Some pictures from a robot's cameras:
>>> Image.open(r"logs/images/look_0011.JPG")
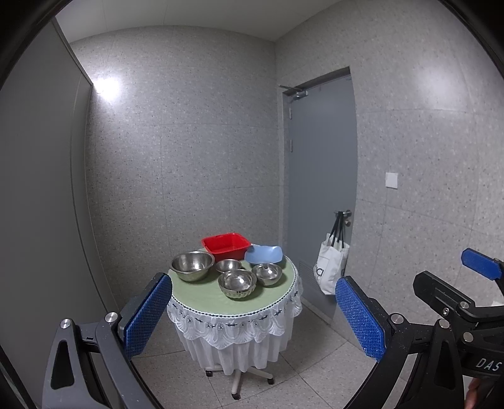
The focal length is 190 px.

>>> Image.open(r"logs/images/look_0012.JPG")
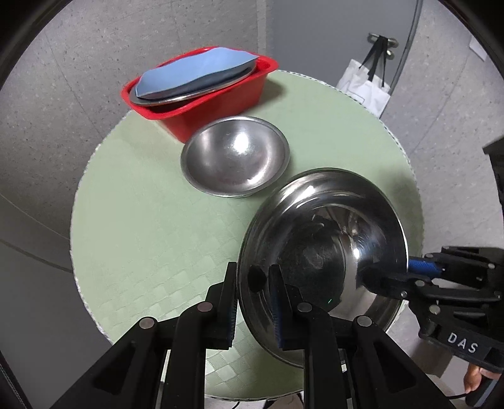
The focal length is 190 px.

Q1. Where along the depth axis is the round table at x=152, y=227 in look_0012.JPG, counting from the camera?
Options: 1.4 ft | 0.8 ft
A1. 0.8 ft

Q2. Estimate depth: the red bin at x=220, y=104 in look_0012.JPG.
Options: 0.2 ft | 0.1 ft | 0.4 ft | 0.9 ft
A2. 0.9 ft

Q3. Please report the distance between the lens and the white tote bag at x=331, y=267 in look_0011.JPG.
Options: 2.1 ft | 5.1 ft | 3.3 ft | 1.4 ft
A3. 5.1 ft

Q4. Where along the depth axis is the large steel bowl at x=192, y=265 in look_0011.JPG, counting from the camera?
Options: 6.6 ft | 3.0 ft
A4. 3.0 ft

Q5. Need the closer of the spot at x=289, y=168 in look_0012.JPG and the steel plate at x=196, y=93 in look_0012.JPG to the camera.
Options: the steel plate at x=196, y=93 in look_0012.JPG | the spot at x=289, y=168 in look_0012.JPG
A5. the steel plate at x=196, y=93 in look_0012.JPG

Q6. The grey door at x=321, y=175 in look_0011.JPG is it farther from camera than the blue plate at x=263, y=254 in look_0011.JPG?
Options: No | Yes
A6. Yes

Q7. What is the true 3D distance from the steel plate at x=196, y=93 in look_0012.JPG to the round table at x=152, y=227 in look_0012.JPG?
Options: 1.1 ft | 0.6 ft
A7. 0.6 ft

